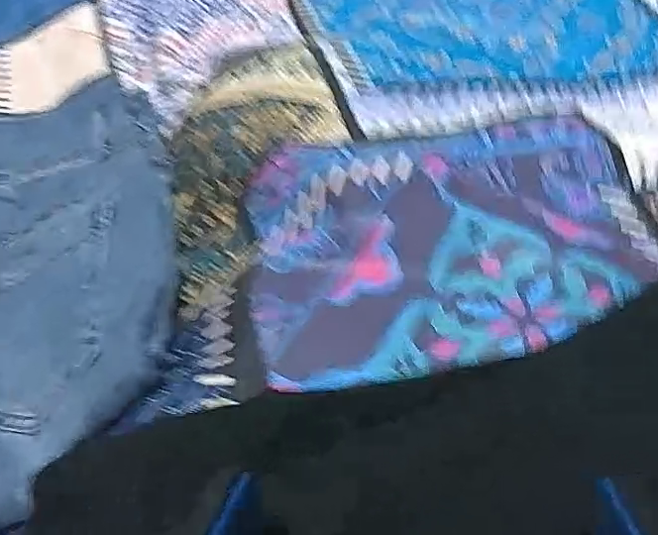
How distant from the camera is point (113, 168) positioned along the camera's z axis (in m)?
0.373

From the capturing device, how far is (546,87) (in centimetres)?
35.7

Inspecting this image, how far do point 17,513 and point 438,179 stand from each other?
0.825 feet

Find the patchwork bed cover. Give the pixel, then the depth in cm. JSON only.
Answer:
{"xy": [501, 33], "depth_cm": 39.8}

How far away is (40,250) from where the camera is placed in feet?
1.169

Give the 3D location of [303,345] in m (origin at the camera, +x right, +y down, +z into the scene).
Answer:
(-0.009, 0.027, 0.212)

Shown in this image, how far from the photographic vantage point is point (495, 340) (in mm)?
208

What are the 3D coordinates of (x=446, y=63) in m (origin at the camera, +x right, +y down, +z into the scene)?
(0.070, -0.129, 0.363)

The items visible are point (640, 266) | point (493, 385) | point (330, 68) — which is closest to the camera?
point (493, 385)

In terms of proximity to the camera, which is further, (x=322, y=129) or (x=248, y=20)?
(x=248, y=20)

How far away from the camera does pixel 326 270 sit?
23.4cm

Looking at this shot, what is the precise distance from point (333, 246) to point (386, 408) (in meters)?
0.090

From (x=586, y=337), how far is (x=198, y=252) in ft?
0.656

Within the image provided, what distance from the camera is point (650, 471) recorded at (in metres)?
0.143

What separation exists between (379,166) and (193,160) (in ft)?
0.437

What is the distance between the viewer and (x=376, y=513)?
14.6 cm

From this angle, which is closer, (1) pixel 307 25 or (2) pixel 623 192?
(2) pixel 623 192

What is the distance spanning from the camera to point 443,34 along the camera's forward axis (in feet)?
1.284
